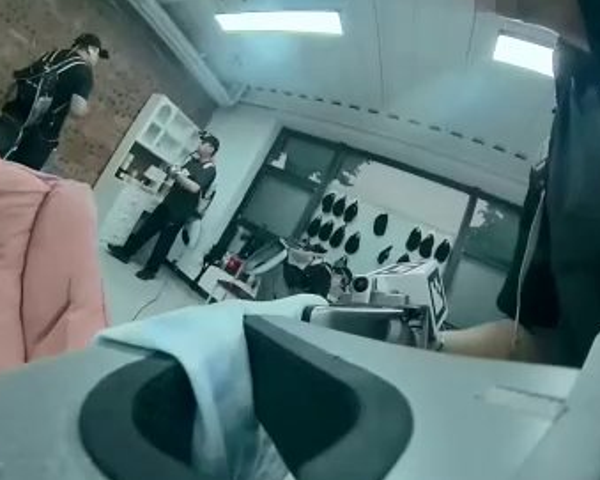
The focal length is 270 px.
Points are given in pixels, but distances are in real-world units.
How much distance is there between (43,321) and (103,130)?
2.94 meters

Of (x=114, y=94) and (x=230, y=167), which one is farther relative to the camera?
(x=230, y=167)

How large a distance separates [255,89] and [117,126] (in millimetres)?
2083

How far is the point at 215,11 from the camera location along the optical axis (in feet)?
6.86

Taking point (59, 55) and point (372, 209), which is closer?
point (59, 55)

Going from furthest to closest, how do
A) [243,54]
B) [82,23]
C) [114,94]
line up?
[243,54]
[114,94]
[82,23]

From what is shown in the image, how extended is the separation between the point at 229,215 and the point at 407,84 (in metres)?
2.58

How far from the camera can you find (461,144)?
2.68 meters

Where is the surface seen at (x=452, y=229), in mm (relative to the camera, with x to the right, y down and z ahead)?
(1665, -67, 2894)

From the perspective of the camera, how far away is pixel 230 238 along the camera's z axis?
3.54 m

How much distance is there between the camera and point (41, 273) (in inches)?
16.68

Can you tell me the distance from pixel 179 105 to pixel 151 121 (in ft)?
2.31

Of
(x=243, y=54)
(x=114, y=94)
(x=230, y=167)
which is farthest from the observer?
(x=230, y=167)

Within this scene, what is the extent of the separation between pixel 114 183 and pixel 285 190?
7.089 feet

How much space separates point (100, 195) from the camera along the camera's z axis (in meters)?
2.49

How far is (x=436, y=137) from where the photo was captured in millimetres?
2763

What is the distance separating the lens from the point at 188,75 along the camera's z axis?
2975 mm

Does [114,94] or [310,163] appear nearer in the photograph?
[114,94]

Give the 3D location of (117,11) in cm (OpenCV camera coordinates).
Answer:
(-182.3, -239.1, 170.9)

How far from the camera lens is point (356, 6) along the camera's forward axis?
1624 millimetres

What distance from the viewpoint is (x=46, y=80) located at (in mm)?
938

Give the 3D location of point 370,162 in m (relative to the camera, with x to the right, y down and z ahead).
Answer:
(0.907, -0.940, 3.292)

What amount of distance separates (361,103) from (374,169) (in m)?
0.81
